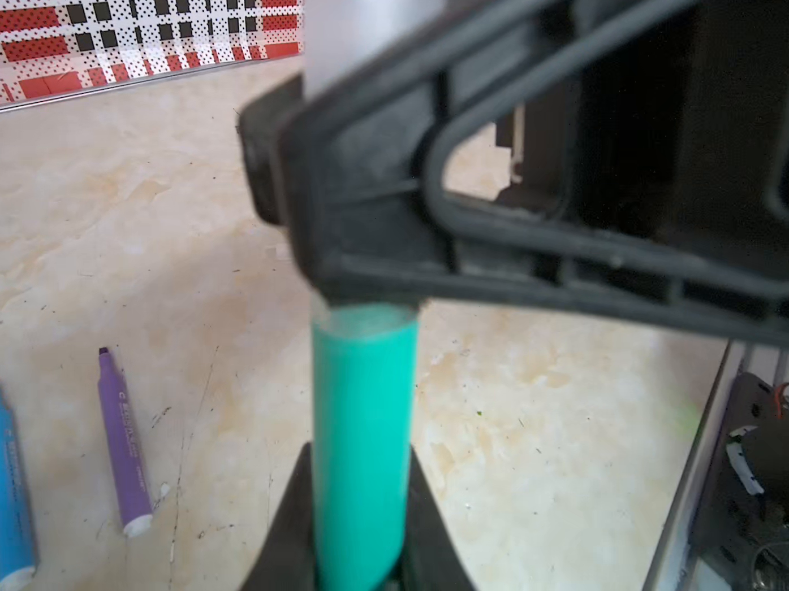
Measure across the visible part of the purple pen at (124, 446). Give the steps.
Actual size ≈ 11.8 cm
Edge pixels: (106, 348), (140, 534)
Size in the image = sqrt((140 - 106)^2 + (534 - 348)^2) = 189 px
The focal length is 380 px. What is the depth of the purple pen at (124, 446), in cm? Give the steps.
Distance = focal length * actual size / size in the image = 380 * 11.8 / 189 = 23.7 cm
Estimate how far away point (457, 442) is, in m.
0.291
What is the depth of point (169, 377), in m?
0.285
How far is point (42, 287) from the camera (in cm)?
31.4
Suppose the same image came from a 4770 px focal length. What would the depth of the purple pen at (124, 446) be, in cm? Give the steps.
Distance = focal length * actual size / size in the image = 4770 * 11.8 / 189 = 297.8 cm
